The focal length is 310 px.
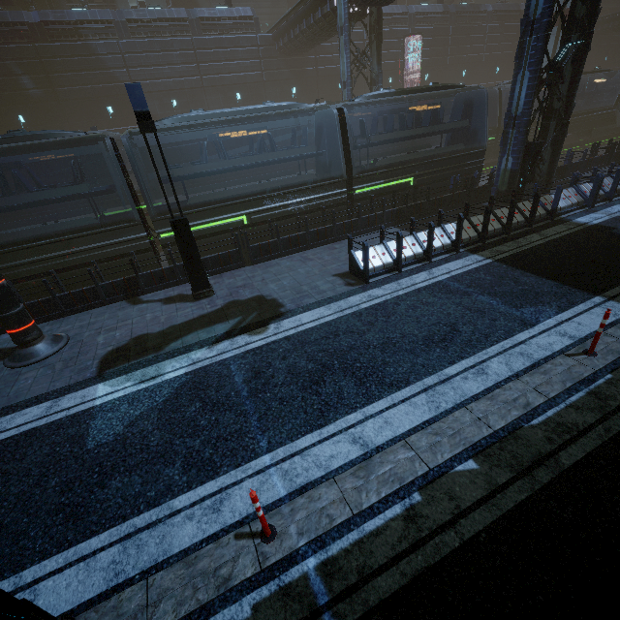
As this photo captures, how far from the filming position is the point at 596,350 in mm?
5906

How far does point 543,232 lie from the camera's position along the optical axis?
11.1m

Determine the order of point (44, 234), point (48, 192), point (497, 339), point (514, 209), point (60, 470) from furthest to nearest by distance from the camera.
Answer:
point (44, 234) → point (514, 209) → point (48, 192) → point (497, 339) → point (60, 470)

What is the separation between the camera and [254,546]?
12.5ft

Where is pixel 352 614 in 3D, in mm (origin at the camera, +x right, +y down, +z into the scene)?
(435, 3142, 3197)

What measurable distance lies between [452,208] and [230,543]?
50.7ft

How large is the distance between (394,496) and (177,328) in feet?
22.0

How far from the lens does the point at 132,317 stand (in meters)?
9.33

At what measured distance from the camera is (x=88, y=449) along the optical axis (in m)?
5.36

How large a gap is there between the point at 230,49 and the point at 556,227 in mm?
32107

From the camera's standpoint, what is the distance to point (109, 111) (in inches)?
1079

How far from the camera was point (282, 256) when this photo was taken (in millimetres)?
12094

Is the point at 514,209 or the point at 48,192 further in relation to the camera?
the point at 514,209

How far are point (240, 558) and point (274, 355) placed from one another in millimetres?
3807

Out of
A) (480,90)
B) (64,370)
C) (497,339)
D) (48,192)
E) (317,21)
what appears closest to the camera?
(497,339)

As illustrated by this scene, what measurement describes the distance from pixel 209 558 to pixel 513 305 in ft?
25.7

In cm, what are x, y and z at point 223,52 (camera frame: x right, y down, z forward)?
(-806, -2391, 2881)

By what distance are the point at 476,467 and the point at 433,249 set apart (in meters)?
7.51

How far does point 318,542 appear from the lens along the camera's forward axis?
3.80 metres

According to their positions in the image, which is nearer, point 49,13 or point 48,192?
point 48,192

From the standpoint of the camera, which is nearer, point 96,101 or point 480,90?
point 480,90

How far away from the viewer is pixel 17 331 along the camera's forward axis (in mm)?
7750

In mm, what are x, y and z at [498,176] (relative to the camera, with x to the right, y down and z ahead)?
(8695, -6147, 14305)
